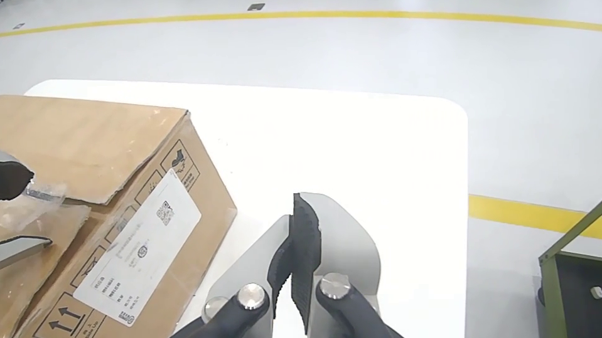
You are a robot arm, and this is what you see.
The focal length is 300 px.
**Can you estimate how far the white label at (149, 248) is from the olive-green cart at (596, 274)? [inches] Reply in plain English.**
A string stretched from the olive-green cart at (596, 274) to the white label at (149, 248) would measure 40.5 inches.

**Figure out whether the olive-green cart at (596, 274) or the white label at (149, 248) is nearer the camera. Reply in plain English.**
Looking at the white label at (149, 248) and the olive-green cart at (596, 274), the camera sits closer to the white label.

**What is the maximum extent of the white label at (149, 248)? [inches] Reply in plain English.**
Taking its longest dimension, the white label at (149, 248) measures about 5.0 inches.

